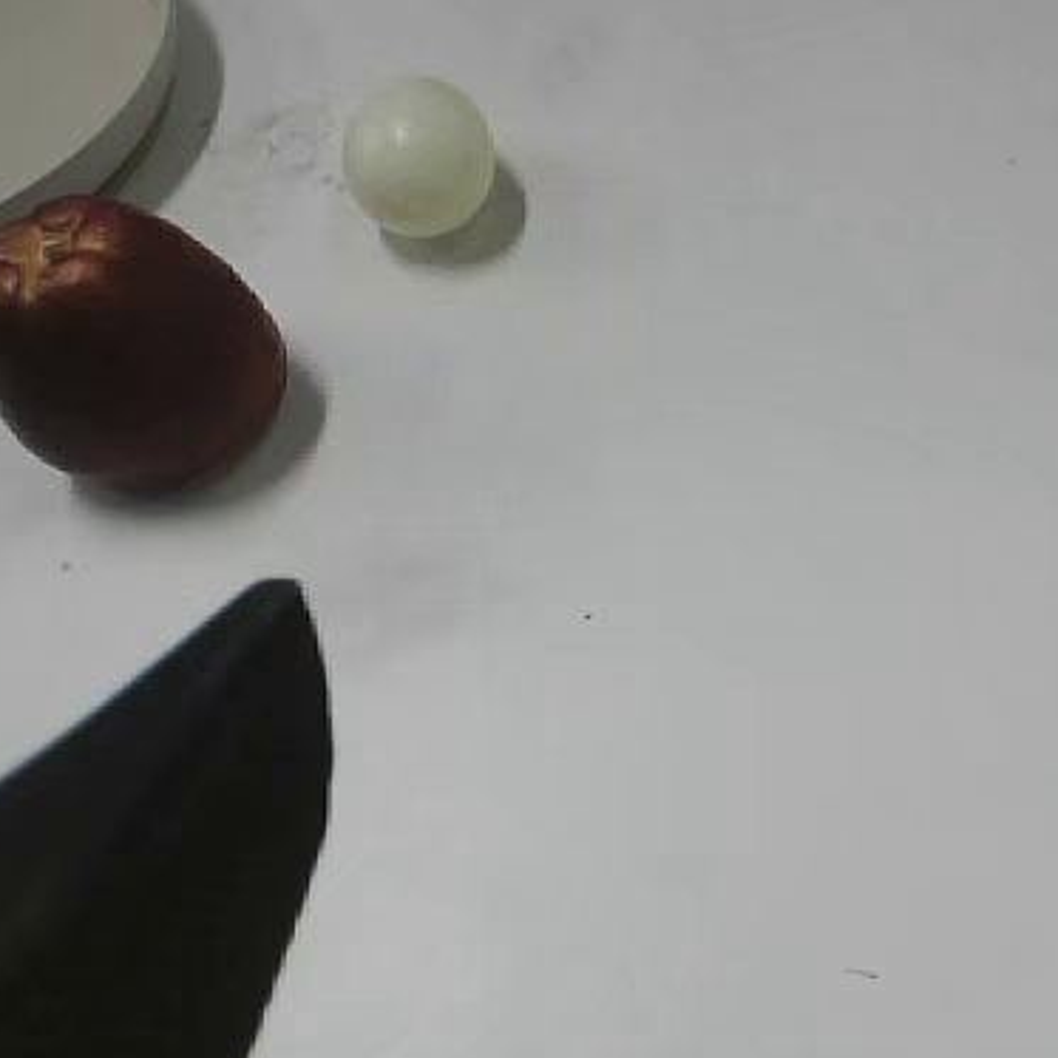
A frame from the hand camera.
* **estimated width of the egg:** 4.5 cm
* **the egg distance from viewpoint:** 41.0 cm
